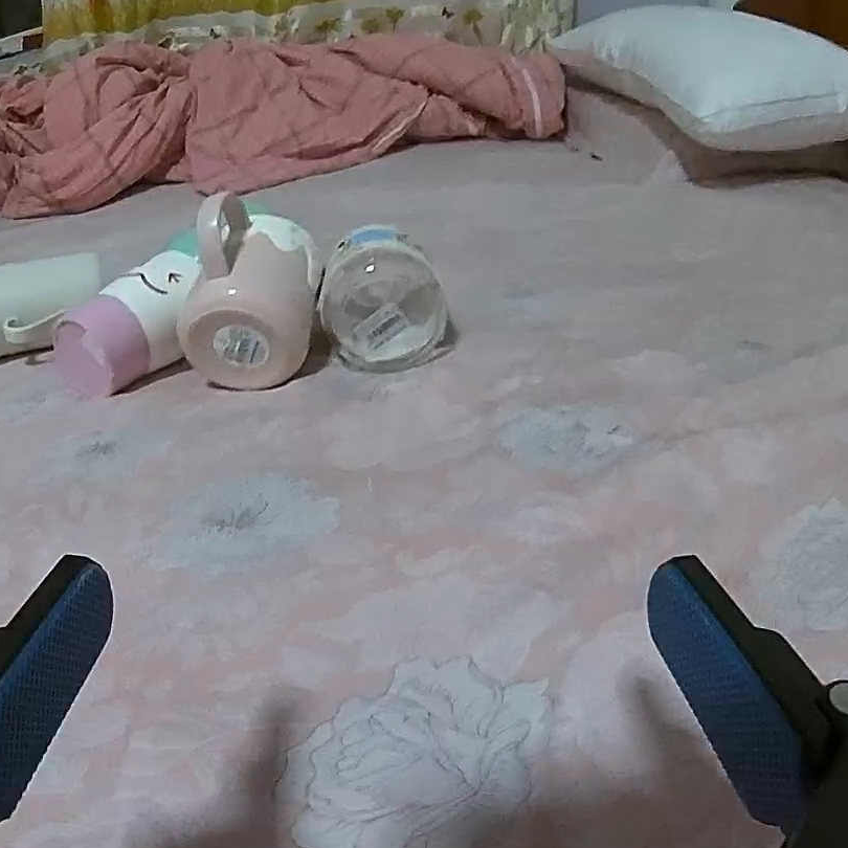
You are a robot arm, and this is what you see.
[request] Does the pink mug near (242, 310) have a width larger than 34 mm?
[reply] yes
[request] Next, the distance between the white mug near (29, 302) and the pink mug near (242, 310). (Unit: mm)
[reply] 224 mm
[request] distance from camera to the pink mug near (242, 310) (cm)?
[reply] 37.1 cm
